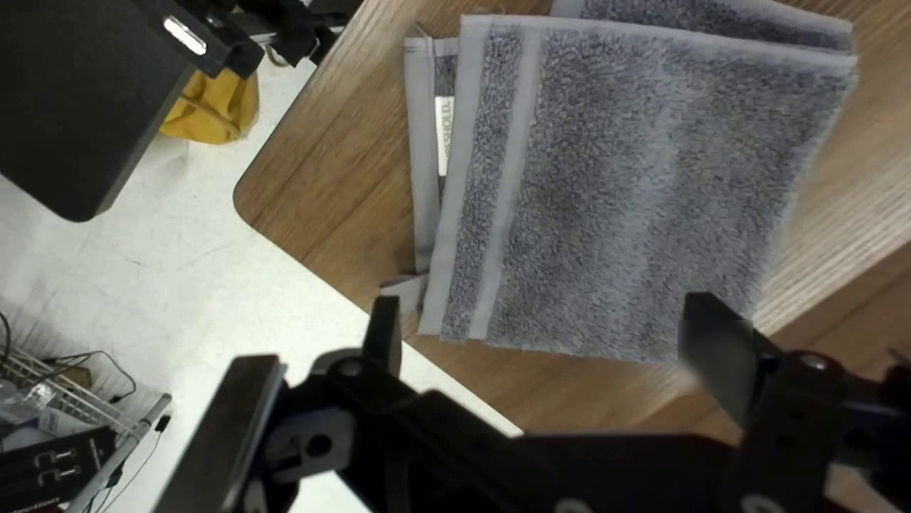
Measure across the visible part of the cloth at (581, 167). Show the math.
Actual span ≈ 15.7 cm
Opposite edges: (452, 149), (793, 197)
Span in pixels = √((793 - 452)² + (197 - 149)²) = 344 px
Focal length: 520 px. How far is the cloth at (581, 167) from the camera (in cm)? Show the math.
Distance = focal length × actual span / span in pixels = 520 × 15.7 / 344 = 23.7 cm
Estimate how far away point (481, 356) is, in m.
0.343
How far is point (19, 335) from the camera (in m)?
1.398
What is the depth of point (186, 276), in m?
1.273
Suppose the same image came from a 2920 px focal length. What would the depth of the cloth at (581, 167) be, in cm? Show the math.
Distance = focal length × actual span / span in pixels = 2920 × 15.7 / 344 = 133.3 cm
